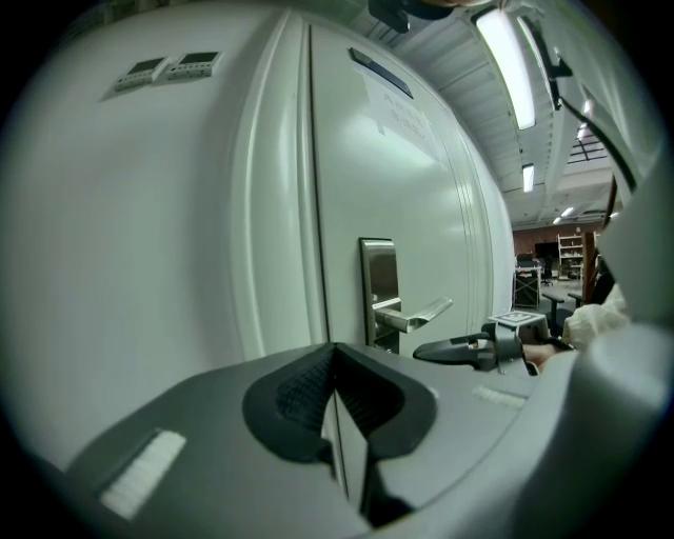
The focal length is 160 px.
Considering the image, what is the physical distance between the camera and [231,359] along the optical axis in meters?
0.142

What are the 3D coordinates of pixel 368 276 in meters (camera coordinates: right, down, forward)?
(0.048, 0.008, 0.224)

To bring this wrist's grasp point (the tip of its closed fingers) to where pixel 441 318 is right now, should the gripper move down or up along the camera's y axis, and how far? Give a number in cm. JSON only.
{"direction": "down", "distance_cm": 7.0}

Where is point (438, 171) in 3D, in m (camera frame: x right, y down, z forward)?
(0.314, -0.303, 0.386)

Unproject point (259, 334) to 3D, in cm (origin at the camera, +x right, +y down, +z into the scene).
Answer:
(-7.5, 6.3, 14.4)

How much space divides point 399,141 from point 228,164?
0.360 m

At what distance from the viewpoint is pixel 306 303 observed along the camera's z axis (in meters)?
0.188

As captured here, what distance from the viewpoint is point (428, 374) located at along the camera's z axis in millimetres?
62

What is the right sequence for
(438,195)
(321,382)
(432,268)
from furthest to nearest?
1. (438,195)
2. (432,268)
3. (321,382)

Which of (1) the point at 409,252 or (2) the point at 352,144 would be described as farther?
(1) the point at 409,252

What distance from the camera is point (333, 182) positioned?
20.8 centimetres

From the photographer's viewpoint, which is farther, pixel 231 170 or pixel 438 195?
pixel 438 195

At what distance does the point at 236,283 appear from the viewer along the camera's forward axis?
0.136 meters

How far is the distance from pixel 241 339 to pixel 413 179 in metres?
0.421

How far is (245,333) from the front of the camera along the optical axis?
13.9 centimetres

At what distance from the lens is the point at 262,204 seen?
0.151 meters

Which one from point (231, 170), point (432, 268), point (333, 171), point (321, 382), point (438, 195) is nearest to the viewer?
point (321, 382)

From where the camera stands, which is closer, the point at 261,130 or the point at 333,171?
the point at 261,130

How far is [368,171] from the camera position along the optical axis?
24.1 cm

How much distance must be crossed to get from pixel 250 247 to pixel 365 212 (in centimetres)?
17.4

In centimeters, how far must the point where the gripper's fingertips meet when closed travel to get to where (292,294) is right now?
8.8

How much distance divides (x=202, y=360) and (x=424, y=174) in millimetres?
547

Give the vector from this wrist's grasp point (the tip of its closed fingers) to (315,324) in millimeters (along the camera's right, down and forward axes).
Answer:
(-32, 14, 82)

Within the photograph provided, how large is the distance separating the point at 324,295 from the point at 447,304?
8.26 inches

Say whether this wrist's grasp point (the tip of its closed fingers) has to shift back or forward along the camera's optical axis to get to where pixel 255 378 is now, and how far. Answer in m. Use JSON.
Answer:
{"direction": "back", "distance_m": 0.050}

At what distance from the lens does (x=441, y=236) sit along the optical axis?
36.2 centimetres

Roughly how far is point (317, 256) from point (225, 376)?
0.159 metres
